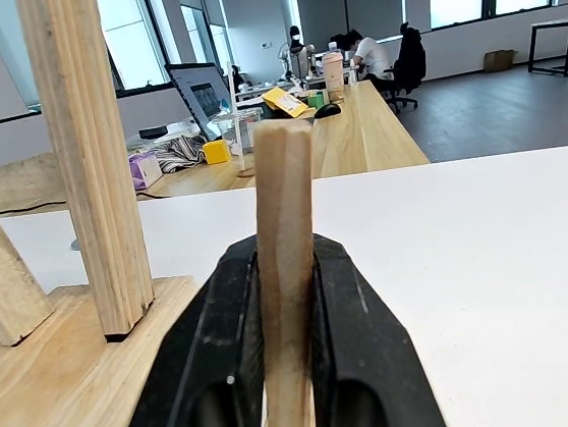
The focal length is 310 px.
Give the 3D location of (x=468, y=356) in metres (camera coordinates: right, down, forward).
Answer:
(0.107, 0.083, 0.176)

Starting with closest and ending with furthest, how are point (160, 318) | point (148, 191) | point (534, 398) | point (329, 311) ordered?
point (329, 311)
point (534, 398)
point (160, 318)
point (148, 191)

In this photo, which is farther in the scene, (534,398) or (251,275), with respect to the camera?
(534,398)

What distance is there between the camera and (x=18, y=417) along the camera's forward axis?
0.540 ft

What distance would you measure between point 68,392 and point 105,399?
0.090 ft

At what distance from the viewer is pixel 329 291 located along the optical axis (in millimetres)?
65

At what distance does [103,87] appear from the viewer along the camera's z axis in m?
0.177

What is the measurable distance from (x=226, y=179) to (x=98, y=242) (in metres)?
0.486

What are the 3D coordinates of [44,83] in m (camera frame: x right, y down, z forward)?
(-0.123, -0.066, 0.161)

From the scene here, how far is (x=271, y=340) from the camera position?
76 millimetres

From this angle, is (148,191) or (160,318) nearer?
(160,318)

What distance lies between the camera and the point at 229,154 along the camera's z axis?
81.2 cm

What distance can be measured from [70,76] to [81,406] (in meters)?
0.177

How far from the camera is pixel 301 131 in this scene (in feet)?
0.230

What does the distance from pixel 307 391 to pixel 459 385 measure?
0.125 metres

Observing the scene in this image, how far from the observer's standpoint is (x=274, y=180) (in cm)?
7.0

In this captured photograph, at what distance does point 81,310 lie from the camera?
24.9cm

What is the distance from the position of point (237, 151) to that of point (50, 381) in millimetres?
514

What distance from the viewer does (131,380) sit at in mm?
178

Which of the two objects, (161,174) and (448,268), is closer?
(448,268)

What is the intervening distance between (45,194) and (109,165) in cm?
4.9

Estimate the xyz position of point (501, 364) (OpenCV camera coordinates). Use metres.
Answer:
(0.121, 0.084, 0.168)

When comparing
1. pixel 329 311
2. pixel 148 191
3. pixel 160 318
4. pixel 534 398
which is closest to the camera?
pixel 329 311
